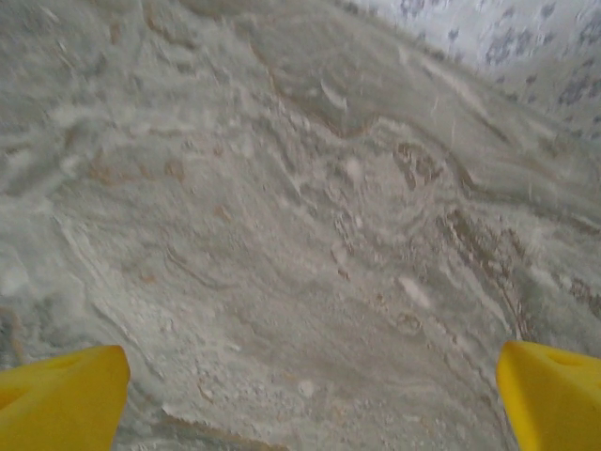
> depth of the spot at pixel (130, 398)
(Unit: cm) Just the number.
20
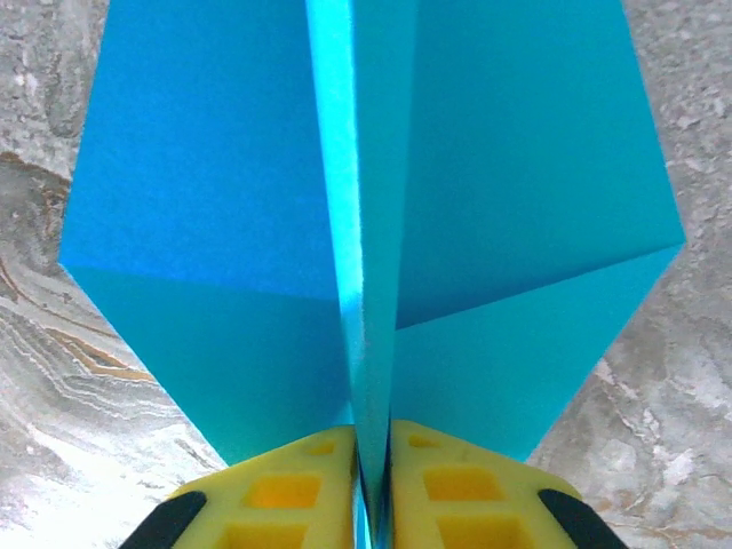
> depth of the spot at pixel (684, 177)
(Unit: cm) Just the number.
9
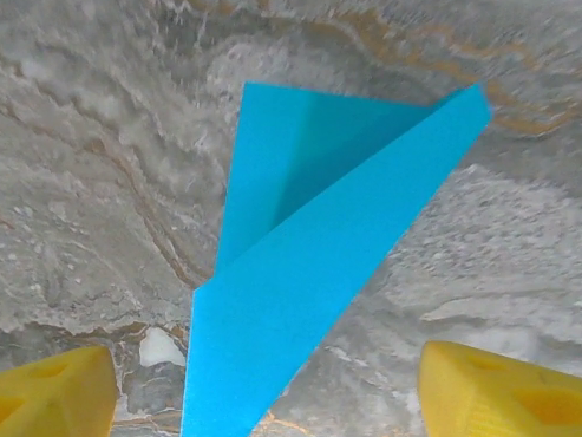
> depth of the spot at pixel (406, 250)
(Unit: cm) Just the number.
17
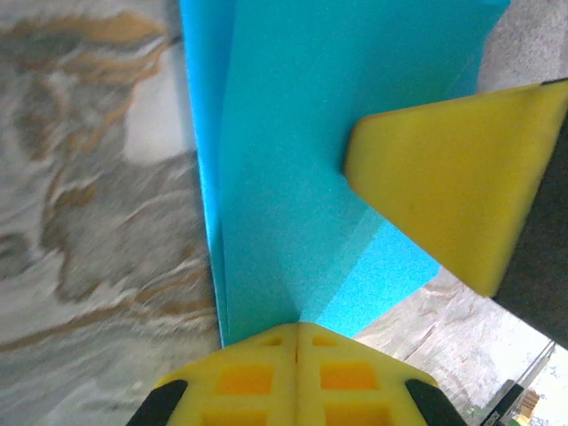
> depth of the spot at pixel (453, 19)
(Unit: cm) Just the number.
9
